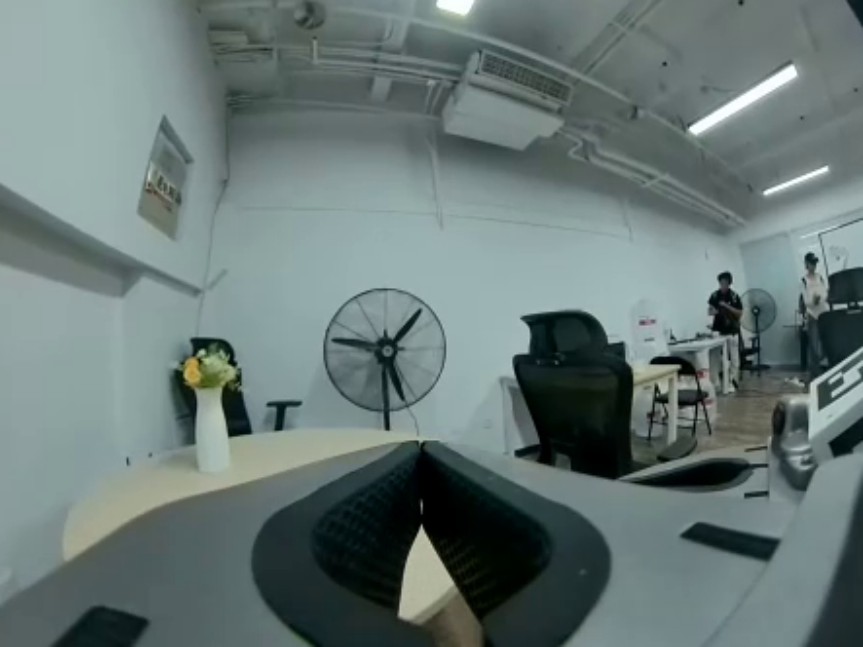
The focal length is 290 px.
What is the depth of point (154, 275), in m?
1.273
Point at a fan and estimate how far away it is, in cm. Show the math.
Pixel: (384, 371)
Opposite edges: (340, 393), (427, 306)
Apparent span = √((427 − 340)² + (393 − 306)²) = 123 px
Actual span ≈ 81.1 cm
Depth = focal length × actual span ÷ apparent span = 290 × 81.1 ÷ 123 = 191.2 cm
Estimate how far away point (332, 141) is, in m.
2.357
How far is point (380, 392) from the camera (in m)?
1.920
